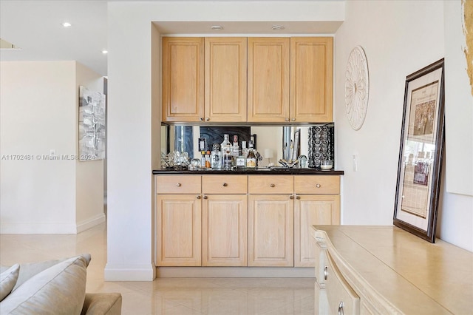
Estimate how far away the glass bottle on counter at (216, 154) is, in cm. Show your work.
Edge pixels: (216, 143), (216, 169)
True size ≈ 27.3 cm
Size in the image = 169 - 143 = 26 px
Focal length ≈ 380 px
Depth = focal length × true size / size in the image = 380 × 27.3 / 26 = 399.0 cm
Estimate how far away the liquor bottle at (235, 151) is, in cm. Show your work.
Edge pixels: (235, 134), (235, 167)
True size ≈ 33.9 cm
Size in the image = 167 - 134 = 33 px
Depth = focal length × true size / size in the image = 380 × 33.9 / 33 = 390.4 cm
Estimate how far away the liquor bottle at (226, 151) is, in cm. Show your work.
Edge pixels: (226, 133), (226, 169)
True size ≈ 37.1 cm
Size in the image = 169 - 133 = 36 px
Depth = focal length × true size / size in the image = 380 × 37.1 / 36 = 391.6 cm
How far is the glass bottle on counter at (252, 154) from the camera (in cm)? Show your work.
Edge pixels: (251, 141), (251, 168)
True size ≈ 28.1 cm
Size in the image = 168 - 141 = 27 px
Depth = focal length × true size / size in the image = 380 × 28.1 / 27 = 395.5 cm
